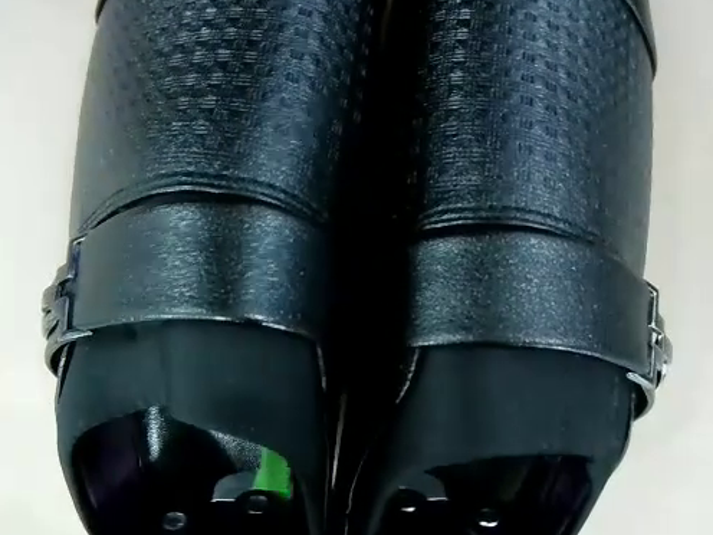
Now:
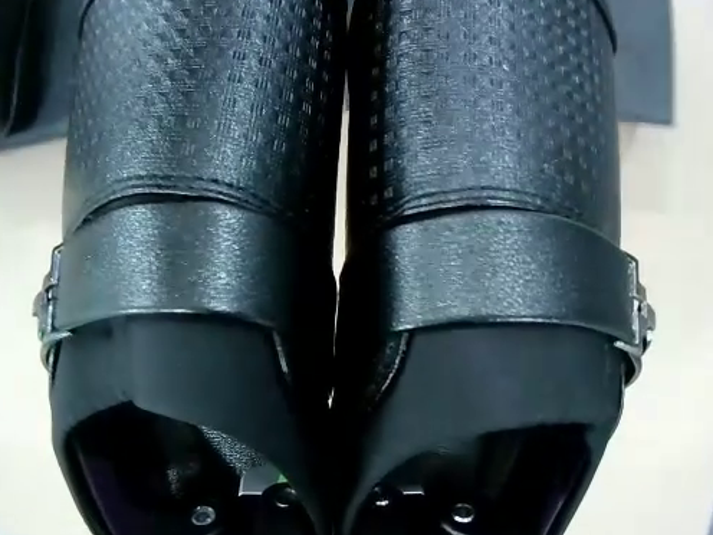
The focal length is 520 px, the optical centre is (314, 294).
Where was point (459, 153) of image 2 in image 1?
moved
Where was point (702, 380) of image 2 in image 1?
out of view
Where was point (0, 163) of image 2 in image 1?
out of view
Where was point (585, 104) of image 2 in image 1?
moved
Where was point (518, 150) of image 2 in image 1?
moved
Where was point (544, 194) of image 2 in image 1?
moved
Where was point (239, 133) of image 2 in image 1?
moved
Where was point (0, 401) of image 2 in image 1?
out of view
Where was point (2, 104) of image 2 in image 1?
out of view
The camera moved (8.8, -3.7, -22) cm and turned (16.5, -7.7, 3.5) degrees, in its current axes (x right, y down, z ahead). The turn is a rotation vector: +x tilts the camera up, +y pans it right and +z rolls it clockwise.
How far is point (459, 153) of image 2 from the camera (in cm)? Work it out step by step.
Match in image 1: it moved, so can't triangulate
Estimated depth ≈ 9.5 cm
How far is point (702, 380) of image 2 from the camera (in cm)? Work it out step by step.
Match in image 1: out of view, so can't triangulate
Estimated depth ≈ 32.1 cm
